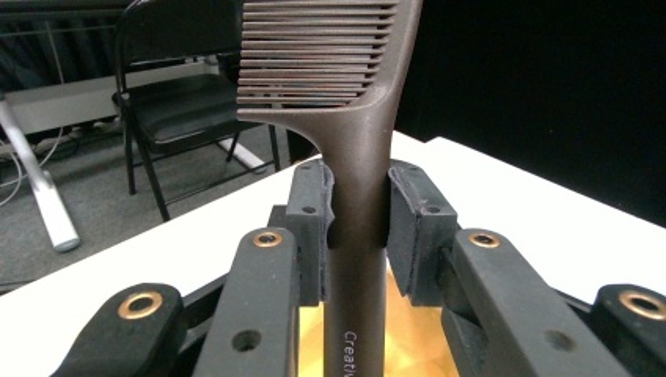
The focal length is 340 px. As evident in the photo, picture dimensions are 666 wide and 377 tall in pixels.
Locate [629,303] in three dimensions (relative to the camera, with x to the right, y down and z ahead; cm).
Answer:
(5.3, 2.1, 6.0)

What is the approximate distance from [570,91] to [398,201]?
32.95 inches

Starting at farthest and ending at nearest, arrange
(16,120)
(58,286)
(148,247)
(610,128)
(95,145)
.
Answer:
(95,145)
(16,120)
(610,128)
(148,247)
(58,286)

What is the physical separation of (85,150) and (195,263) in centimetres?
163.9

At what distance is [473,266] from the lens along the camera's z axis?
66 mm

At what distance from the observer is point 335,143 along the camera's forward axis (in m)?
0.10

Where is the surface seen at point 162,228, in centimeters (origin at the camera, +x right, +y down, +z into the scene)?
(-17.4, 4.0, 34.6)

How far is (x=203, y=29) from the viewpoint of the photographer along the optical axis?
2.789 feet

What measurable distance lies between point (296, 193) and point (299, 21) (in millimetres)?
49

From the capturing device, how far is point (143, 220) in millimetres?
1231

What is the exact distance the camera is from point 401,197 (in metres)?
0.09

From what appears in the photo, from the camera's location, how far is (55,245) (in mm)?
1065

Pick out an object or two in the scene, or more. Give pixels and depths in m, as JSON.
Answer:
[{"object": "comb", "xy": [346, 101], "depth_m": 0.097}]

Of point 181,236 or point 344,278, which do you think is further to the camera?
point 181,236

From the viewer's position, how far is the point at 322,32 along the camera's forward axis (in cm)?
9.5

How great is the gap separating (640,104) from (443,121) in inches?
18.63

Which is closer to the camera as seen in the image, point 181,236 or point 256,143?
point 181,236

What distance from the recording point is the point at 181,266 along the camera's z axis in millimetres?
308
